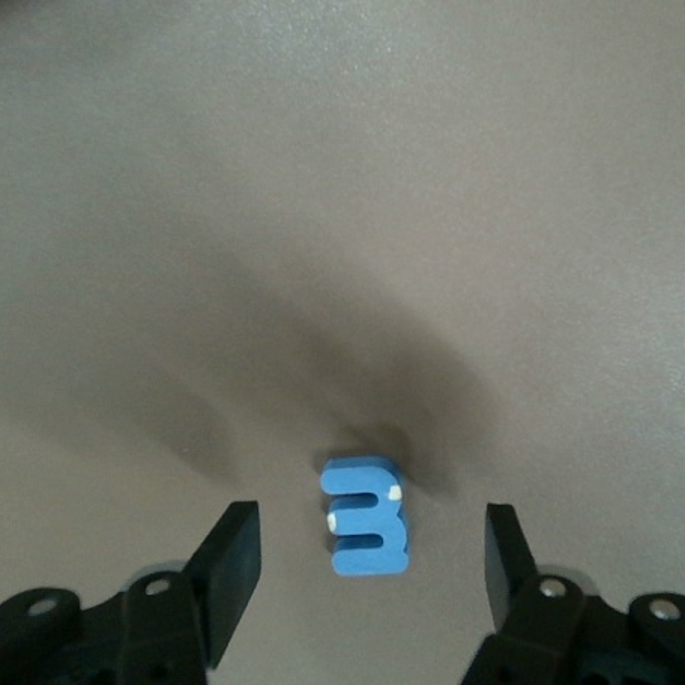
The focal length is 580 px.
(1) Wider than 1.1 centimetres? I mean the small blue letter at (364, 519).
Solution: Yes
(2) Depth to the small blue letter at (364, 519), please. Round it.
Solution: Around 17 centimetres
